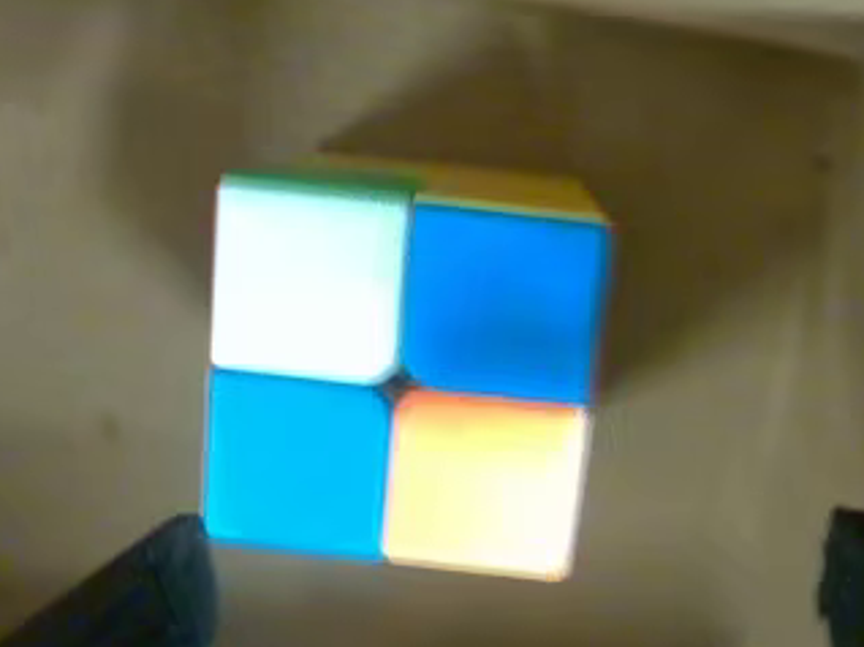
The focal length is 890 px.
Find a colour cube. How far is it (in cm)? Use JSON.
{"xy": [408, 273], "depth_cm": 11.1}
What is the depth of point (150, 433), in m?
0.172
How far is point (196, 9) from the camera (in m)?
0.156
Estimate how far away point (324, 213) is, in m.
0.110
